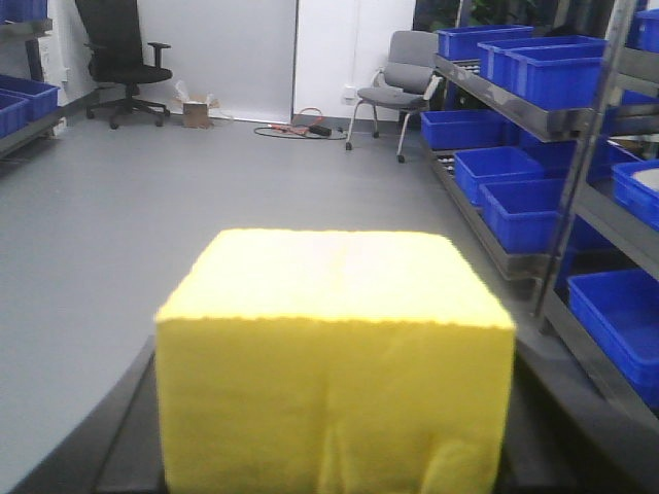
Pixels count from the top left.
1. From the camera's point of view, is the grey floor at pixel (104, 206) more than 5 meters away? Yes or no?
No
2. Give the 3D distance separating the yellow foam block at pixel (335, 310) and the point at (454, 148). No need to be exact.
3.3 meters
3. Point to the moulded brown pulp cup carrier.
Not found
